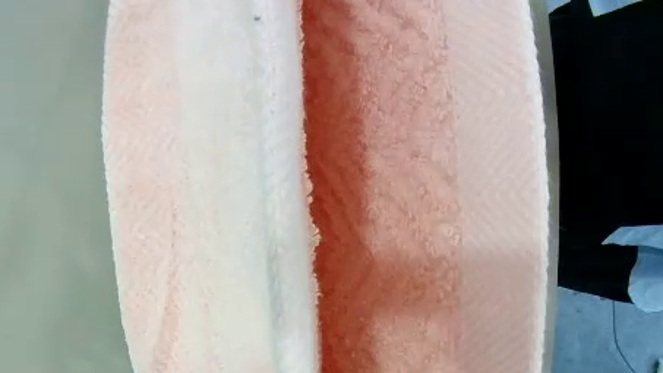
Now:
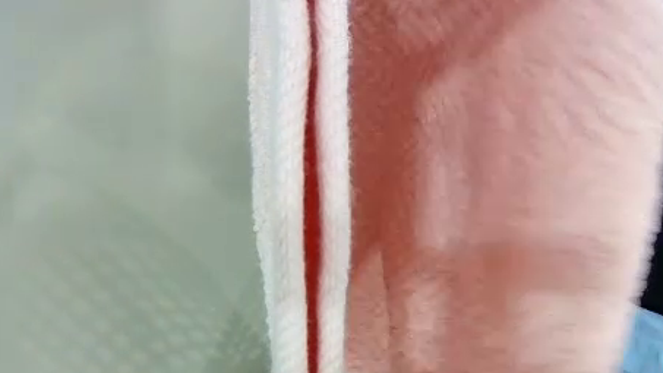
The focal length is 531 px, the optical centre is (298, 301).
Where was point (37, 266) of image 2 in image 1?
[107, 321]
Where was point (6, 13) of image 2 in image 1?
[54, 50]
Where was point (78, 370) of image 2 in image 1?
out of view
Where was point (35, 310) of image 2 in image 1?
[108, 368]
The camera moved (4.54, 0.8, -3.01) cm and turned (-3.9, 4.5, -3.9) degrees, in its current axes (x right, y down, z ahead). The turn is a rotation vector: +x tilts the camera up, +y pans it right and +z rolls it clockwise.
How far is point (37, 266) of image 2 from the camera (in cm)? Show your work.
Same point in image 1: (107, 321)
Lens distortion: too large to triangulate
Estimated depth ≈ 45.7 cm
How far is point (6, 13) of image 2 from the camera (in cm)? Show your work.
Same point in image 1: (54, 50)
Lens distortion: too large to triangulate
Estimated depth ≈ 38.9 cm
